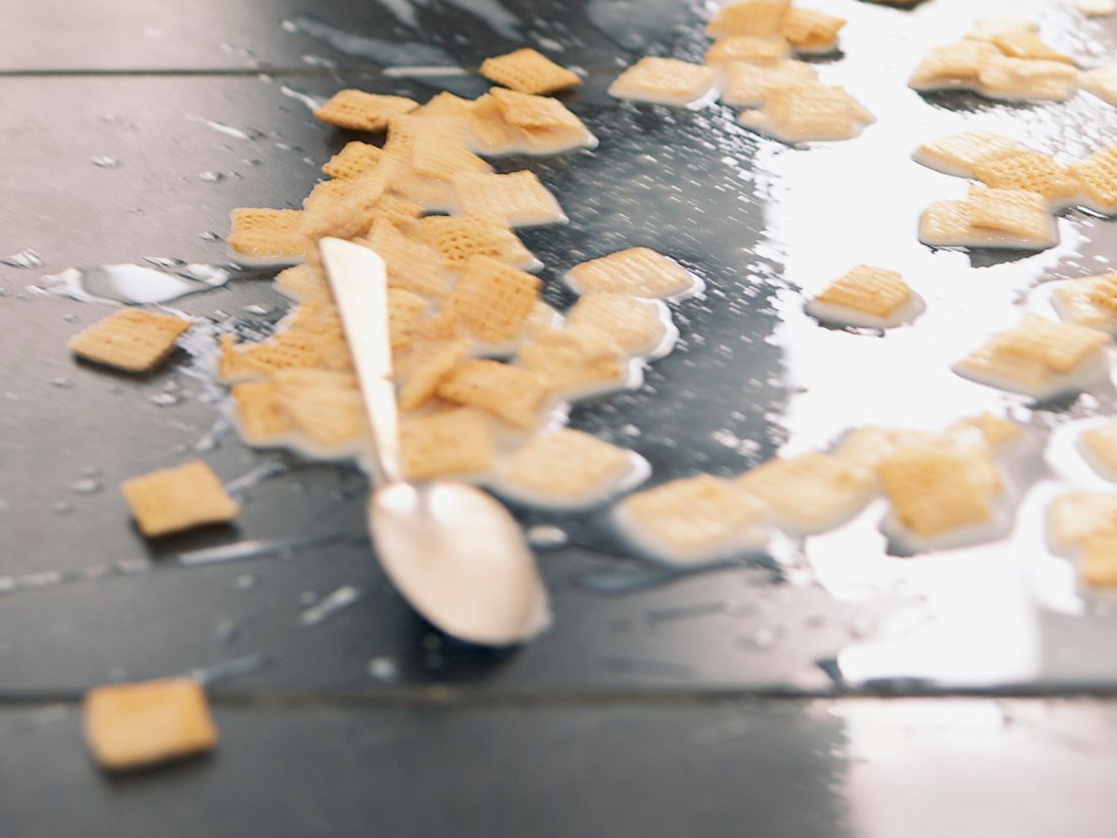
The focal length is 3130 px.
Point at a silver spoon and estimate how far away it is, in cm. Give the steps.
Location: (438, 512)
Edge pixels: (321, 241), (495, 644)
Apparent size = √((495 - 321)² + (644 - 241)²) = 439 px
True size ≈ 8.8 cm
Distance = focal length × true size / apparent size = 3130 × 8.8 / 439 = 62.7 cm
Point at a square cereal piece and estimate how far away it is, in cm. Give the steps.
Location: (694, 520)
Edge pixels: (616, 520), (766, 523)
Apparent size = √((766 - 616)² + (523 - 520)²) = 150 px
True size ≈ 3.1 cm
Distance = focal length × true size / apparent size = 3130 × 3.1 / 150 = 64.7 cm
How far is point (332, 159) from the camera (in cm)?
78.5
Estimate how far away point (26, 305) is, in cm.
72.3
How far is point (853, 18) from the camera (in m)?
0.873
